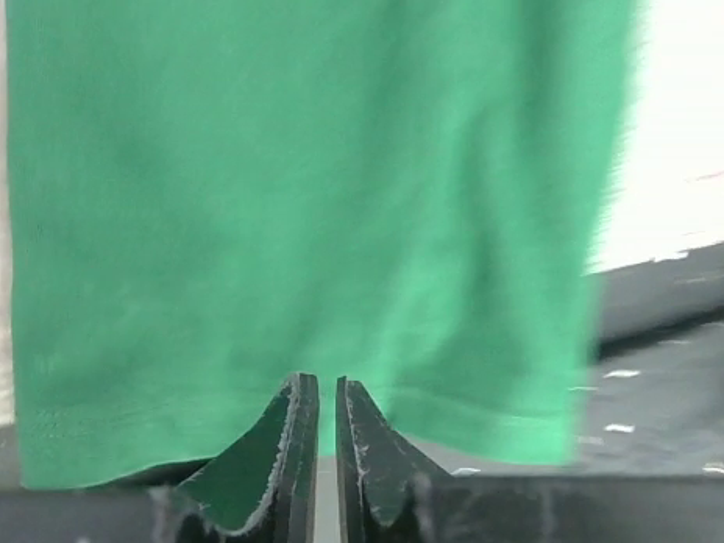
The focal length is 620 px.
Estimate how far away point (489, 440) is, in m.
0.255
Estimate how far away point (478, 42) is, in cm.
22.0
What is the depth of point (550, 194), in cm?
24.8
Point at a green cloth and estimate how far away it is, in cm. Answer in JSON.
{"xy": [322, 158], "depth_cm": 21.1}
